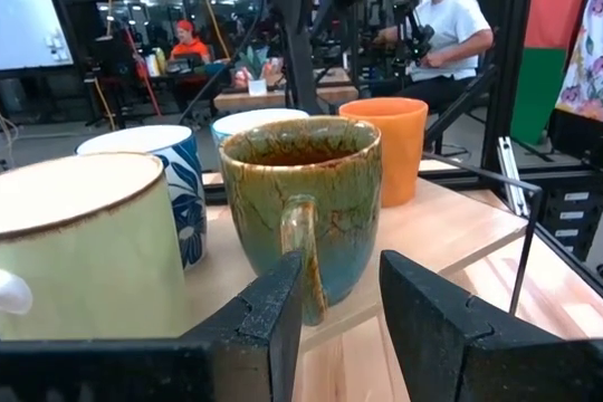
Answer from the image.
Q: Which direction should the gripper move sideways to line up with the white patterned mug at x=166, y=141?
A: Left
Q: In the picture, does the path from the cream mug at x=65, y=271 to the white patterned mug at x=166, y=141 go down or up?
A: Up
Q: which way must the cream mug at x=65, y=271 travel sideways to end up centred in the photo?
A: Right
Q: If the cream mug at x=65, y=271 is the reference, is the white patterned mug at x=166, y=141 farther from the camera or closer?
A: Farther
